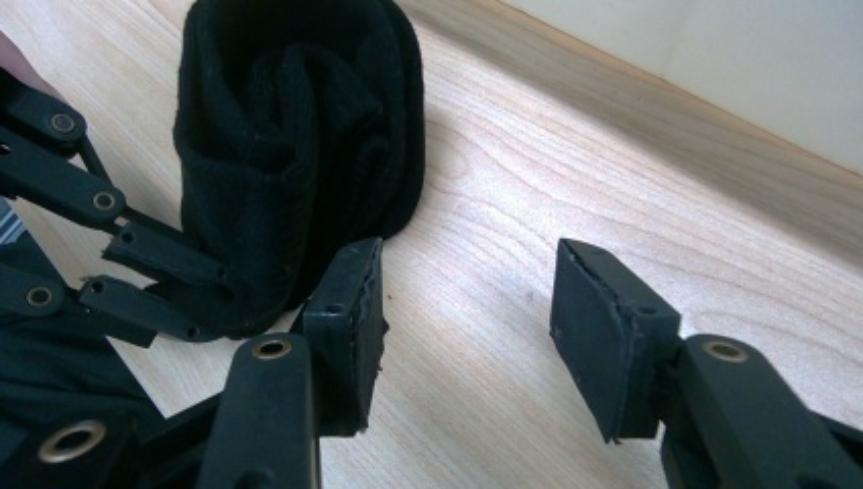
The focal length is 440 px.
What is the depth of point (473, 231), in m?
0.147
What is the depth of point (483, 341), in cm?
13.5
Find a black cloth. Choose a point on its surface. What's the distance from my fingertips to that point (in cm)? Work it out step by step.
Where the fingertips would meet: at (465, 269), depth ~ 11.2 cm
Black cloth: at (300, 137), depth ~ 12.4 cm
Forward = object depth - fingertip depth = 12.4 - 11.2 = 1.2 cm
Right of the fingertips ~ -4.6 cm
Down from the fingertips ~ -3.6 cm
Total distance = sqrt(forward**2 + right**2 + down**2) = sqrt(1.2**2 + (-4.6)**2 + (-3.6)**2) = 6.0 cm
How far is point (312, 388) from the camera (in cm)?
6.0
